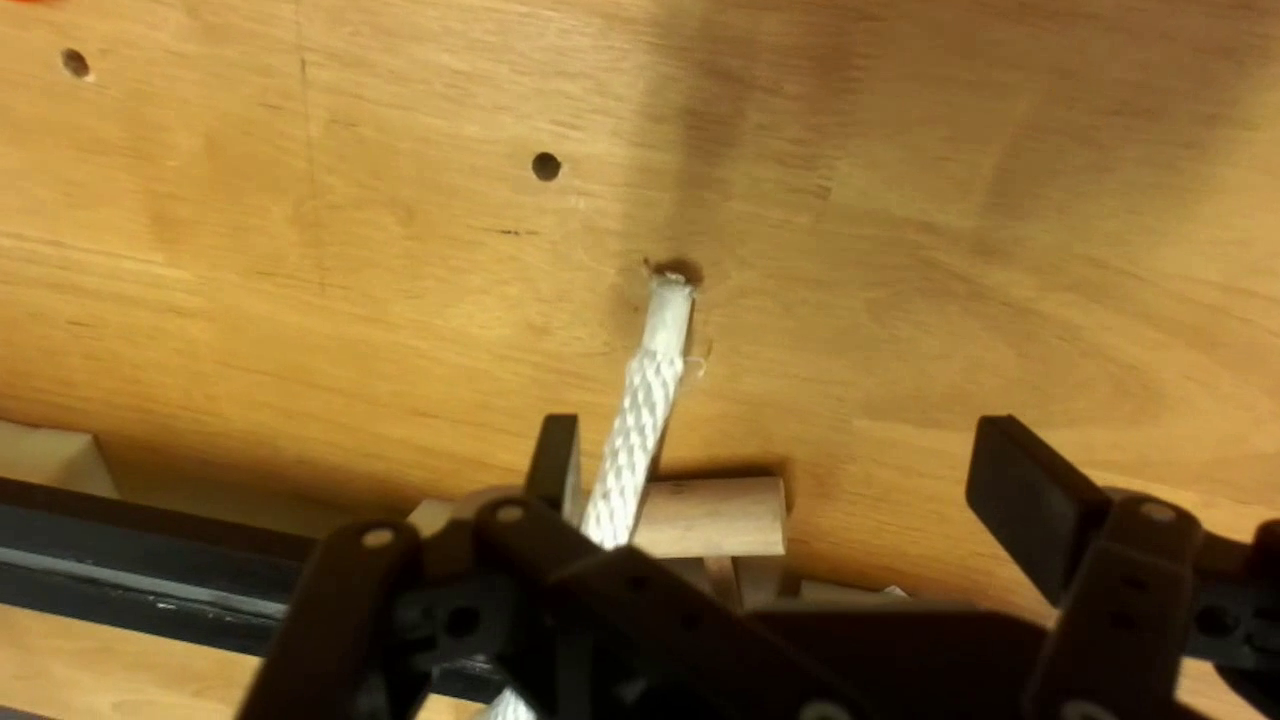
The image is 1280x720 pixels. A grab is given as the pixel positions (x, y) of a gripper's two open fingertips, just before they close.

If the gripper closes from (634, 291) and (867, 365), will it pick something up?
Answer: No

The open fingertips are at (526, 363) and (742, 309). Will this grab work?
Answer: No

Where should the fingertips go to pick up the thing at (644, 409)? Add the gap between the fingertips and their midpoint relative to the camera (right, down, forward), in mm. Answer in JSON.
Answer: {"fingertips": [[597, 418], [809, 484]], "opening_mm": 83, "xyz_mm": [23, 33, 275]}

